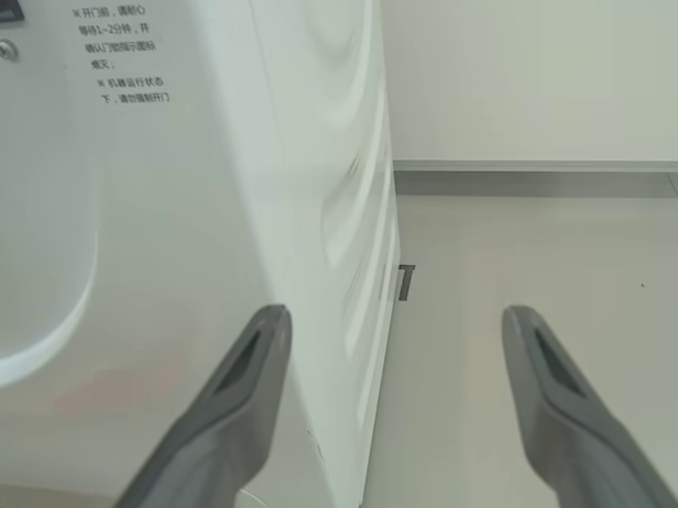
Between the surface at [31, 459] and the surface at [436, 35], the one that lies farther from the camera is the surface at [436, 35].
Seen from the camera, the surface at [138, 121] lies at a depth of 22.3 cm.
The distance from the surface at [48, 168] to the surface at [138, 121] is 7.2 cm.
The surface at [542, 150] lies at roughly 81.7 cm from the camera.
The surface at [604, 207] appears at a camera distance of 85.0 cm.
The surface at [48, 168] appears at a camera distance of 26.5 cm.
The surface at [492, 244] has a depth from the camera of 80.4 cm.
